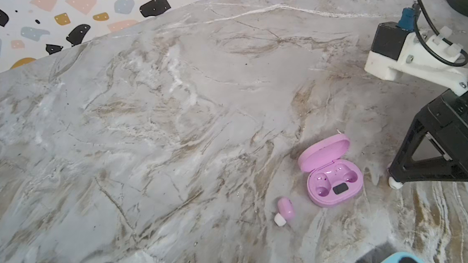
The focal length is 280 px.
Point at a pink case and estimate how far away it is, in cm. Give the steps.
Pixel: (333, 173)
Endpoints: (307, 180), (352, 163)
Apparent size = sqrt((352 - 307)^2 + (180 - 163)^2) = 48 px
Physical size: about 5.2 cm
Depth = focal length * physical size / apparent size = 280 * 5.2 / 48 = 30.3 cm
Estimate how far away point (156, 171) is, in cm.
33.8
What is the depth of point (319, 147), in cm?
27.5
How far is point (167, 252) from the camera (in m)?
0.28
